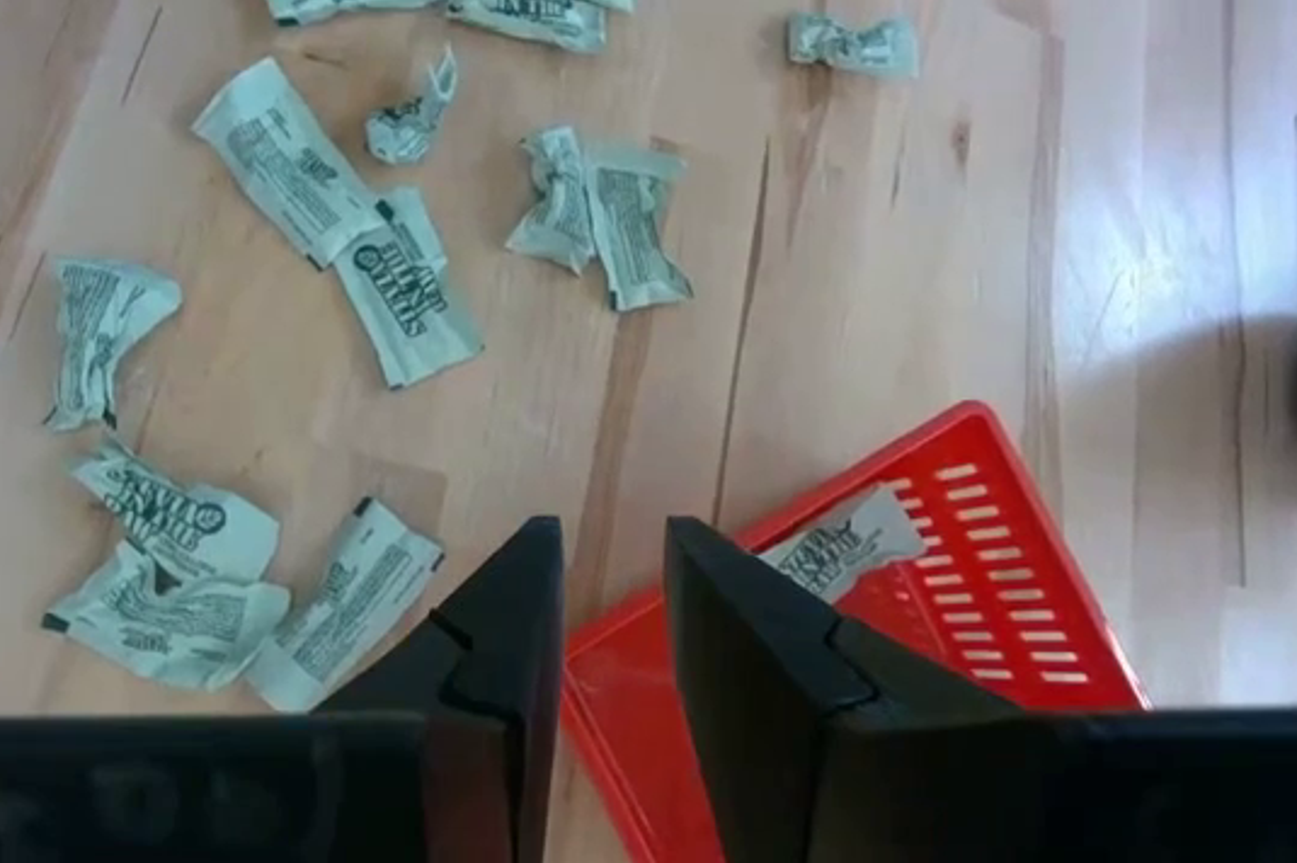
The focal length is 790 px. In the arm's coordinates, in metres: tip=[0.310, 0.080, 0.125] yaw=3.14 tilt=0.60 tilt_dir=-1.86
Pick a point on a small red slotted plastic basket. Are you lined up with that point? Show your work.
Small red slotted plastic basket: pixel (987, 602)
Going straight down, the gripper lands at: (503, 578)
Error right in the picture ≈ 0.153 m
Error up in the picture ≈ -0.007 m
Picture right, in the arm's axes = (cos(yaw), sin(yaw)) = (cos(3.14), sin(3.14)) = (-1.000, 0.002)
Picture up, in the arm's axes = (-sin(yaw), cos(yaw)) = (-0.002, -1.000)
Move = error right * picture right + error up * picture up = 0.153 * (-1.000, 0.002) + (-0.007) * (-0.002, -1.000) = (-0.153, 0.007) m
Goal = tip + move = (0.310, 0.080) + (-0.153, 0.007) = (0.157, 0.087) m
Distance to move = sqrt((-0.153)^2 + 0.007^2) = 0.153 m
Lined up (within 0.02 m)? 0.153 >= 0.02, so no
